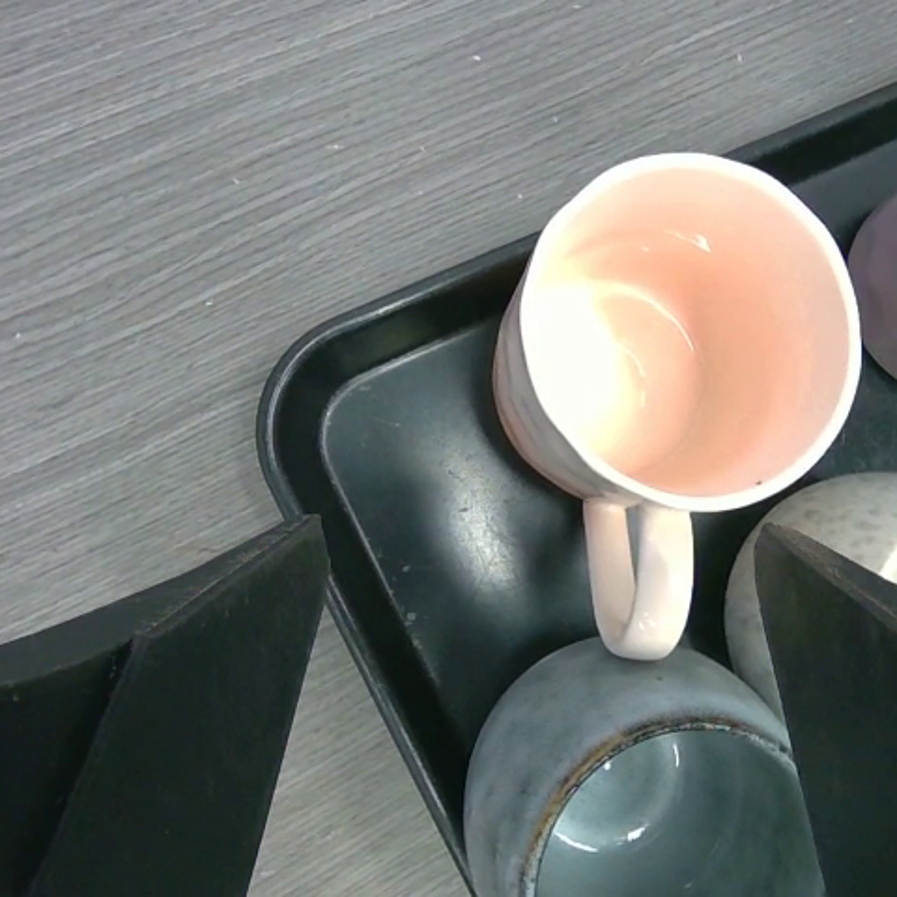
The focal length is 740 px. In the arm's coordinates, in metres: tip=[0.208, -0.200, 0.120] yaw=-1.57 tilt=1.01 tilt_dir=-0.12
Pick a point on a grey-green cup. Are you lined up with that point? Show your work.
Grey-green cup: at (615, 813)
Going straight down, the gripper lands at: (483, 536)
Error right in the image ≈ 0.045 m
Error up in the image ≈ -0.091 m
Image right, in the arm's axes = (cos(yaw), sin(yaw)) = (cos(-1.57), sin(-1.57)) = (0.001, -1.000)
Image up, in the arm's axes = (-sin(yaw), cos(yaw)) = (1.000, 0.001)
Move = error right × image right + error up × image up = 0.045 × (0.001, -1.000) + (-0.091) × (1.000, 0.001) = (-0.091, -0.045) m
Target = tip + move = (0.208, -0.200) + (-0.091, -0.045) = (0.117, -0.245) m
Length of the move = √((-0.091)² + (-0.045)²) = 0.102 m
Lined up (within 0.02 m)? 0.102 ≥ 0.02, so no
